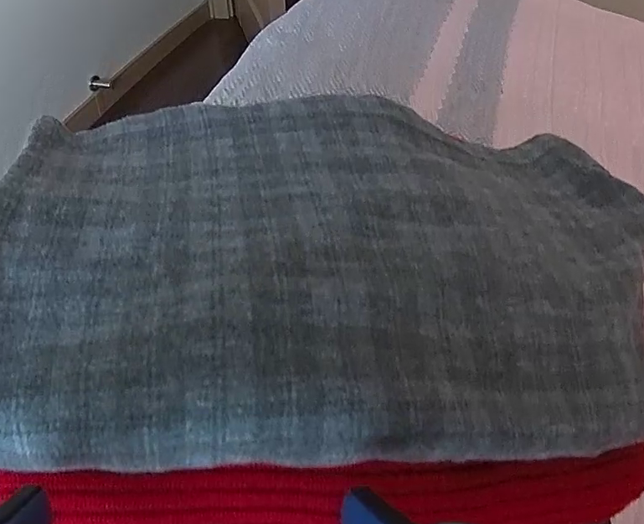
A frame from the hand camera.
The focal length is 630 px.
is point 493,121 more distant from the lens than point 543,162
Yes

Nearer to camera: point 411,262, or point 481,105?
Depth-wise, of point 411,262 and point 481,105, the nearer is point 411,262.

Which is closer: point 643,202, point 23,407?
Measured from the camera, the closer of point 643,202 and point 23,407 is point 23,407.

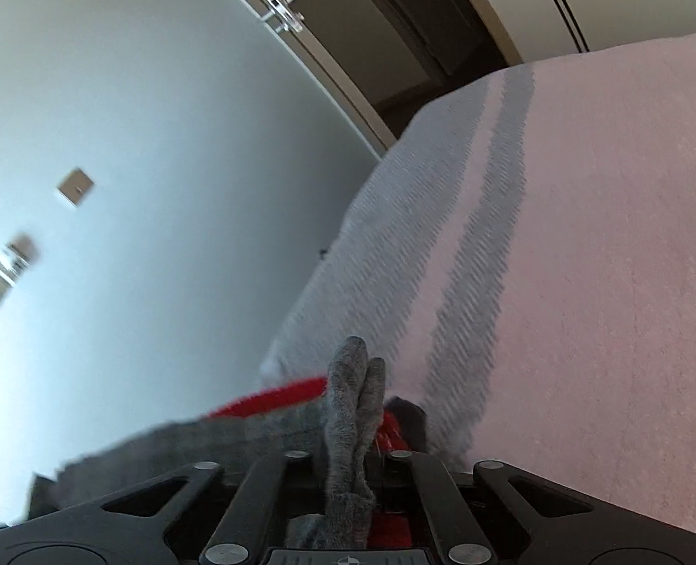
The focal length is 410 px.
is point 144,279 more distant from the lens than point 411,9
No

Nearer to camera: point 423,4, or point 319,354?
Depth-wise, of point 423,4 and point 319,354, the nearer is point 319,354.

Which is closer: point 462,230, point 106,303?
Measured from the camera, the closer of point 462,230 and point 106,303 is point 462,230.

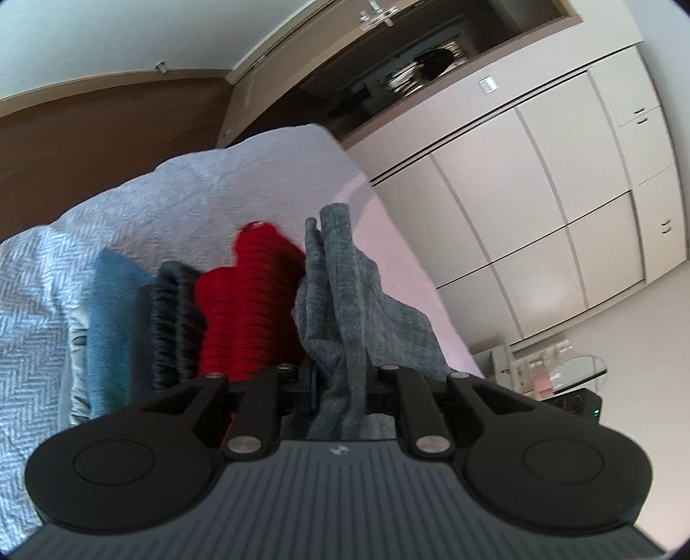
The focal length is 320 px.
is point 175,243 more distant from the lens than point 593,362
No

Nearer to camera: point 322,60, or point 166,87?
Depth-wise, of point 322,60 and point 166,87, the nearer is point 322,60.

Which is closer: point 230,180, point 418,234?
Measured from the camera, the closer of point 230,180 and point 418,234 is point 230,180.

